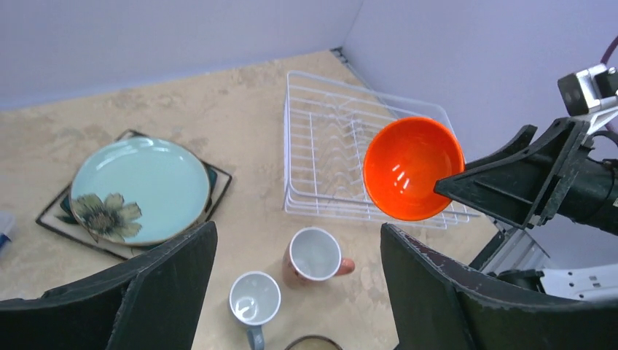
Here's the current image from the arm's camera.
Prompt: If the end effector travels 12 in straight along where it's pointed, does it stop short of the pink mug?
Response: nope

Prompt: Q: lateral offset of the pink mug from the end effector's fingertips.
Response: right 0.4 in

